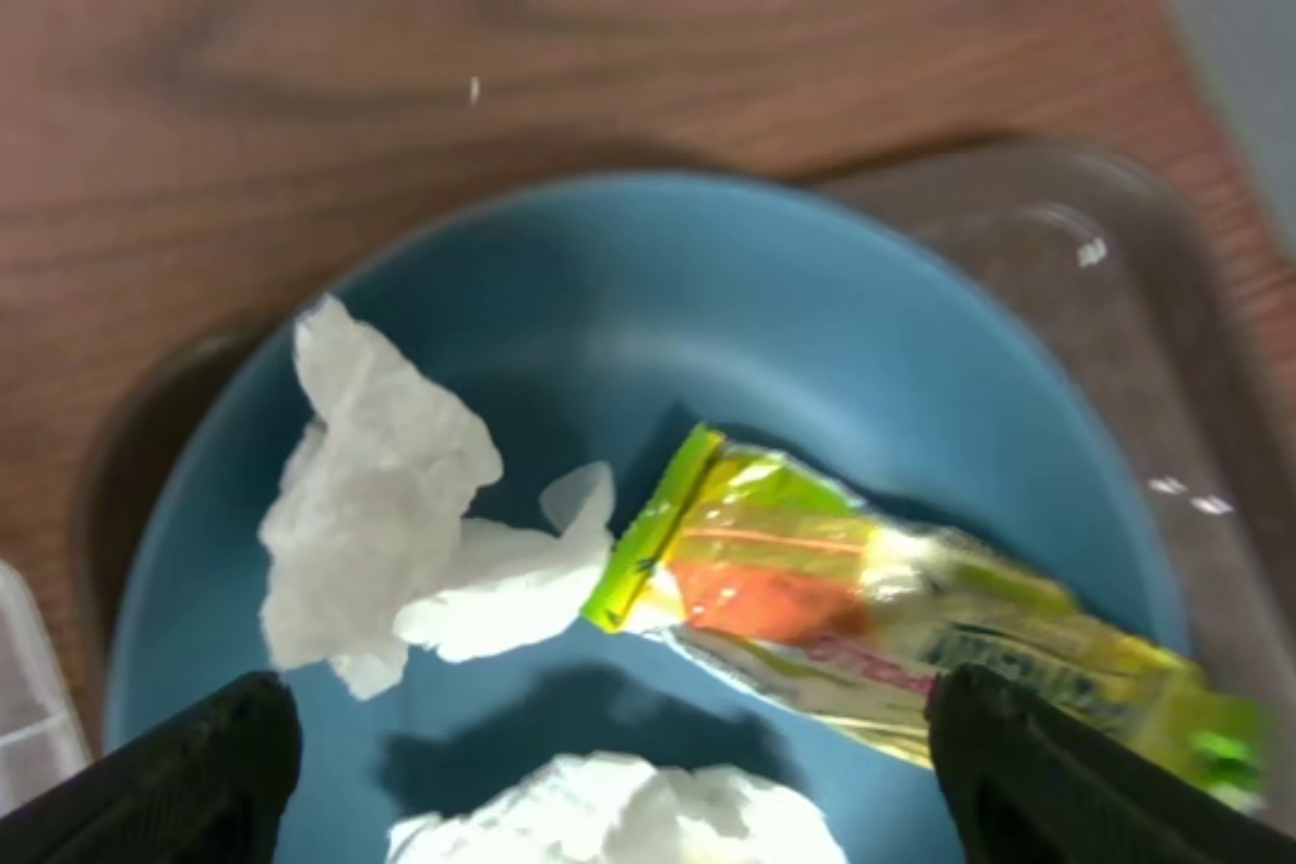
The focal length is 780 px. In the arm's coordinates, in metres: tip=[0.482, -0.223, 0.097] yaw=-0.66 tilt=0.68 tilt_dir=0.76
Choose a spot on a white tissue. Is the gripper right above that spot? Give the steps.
White tissue: pixel (397, 574)
Where the gripper would land: (554, 658)
Gap right in the picture ≈ -0.030 m
Gap up in the picture ≈ 0.017 m
Picture right, in the arm's axes = (cos(yaw), sin(yaw)) = (cos(-0.66), sin(-0.66)) = (0.790, -0.613)
Picture up, in the arm's axes = (-sin(yaw), cos(yaw)) = (0.613, 0.790)
Move = gap right × picture right + gap up × picture up = -0.030 × (0.790, -0.613) + 0.017 × (0.613, 0.790) = (-0.013, 0.032) m
Goal = tip + move = (0.482, -0.223) + (-0.013, 0.032) = (0.469, -0.191) m
Length of the move = √((-0.013)² + 0.032²) = 0.035 m
Lined up (within 0.02 m)? 0.035 ≥ 0.02, so no
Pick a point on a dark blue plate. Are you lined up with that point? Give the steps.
Dark blue plate: pixel (627, 303)
Where the gripper would land: (554, 658)
Gap right in the picture ≈ 0.015 m
Gap up in the picture ≈ 0.084 m
Picture right, in the arm's axes = (cos(yaw), sin(yaw)) = (cos(-0.66), sin(-0.66)) = (0.790, -0.613)
Picture up, in the arm's axes = (-sin(yaw), cos(yaw)) = (0.613, 0.790)
Move = gap right × picture right + gap up × picture up = 0.015 × (0.790, -0.613) + 0.084 × (0.613, 0.790) = (0.063, 0.057) m
Goal = tip + move = (0.482, -0.223) + (0.063, 0.057) = (0.545, -0.166) m
Length of the move = √(0.063² + 0.057²) = 0.085 m
Lined up (within 0.02 m)? 0.085 ≥ 0.02, so no
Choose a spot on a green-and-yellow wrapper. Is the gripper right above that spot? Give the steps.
Green-and-yellow wrapper: pixel (829, 601)
Where the gripper would land: (554, 658)
Gap right in the picture ≈ 0.062 m
Gap up in the picture ≈ 0.014 m
Picture right, in the arm's axes = (cos(yaw), sin(yaw)) = (cos(-0.66), sin(-0.66)) = (0.790, -0.613)
Picture up, in the arm's axes = (-sin(yaw), cos(yaw)) = (0.613, 0.790)
Move = gap right × picture right + gap up × picture up = 0.062 × (0.790, -0.613) + 0.014 × (0.613, 0.790) = (0.058, -0.027) m
Goal = tip + move = (0.482, -0.223) + (0.058, -0.027) = (0.540, -0.250) m
Length of the move = √(0.058² + (-0.027)²) = 0.064 m
Lined up (within 0.02 m)? 0.064 ≥ 0.02, so no
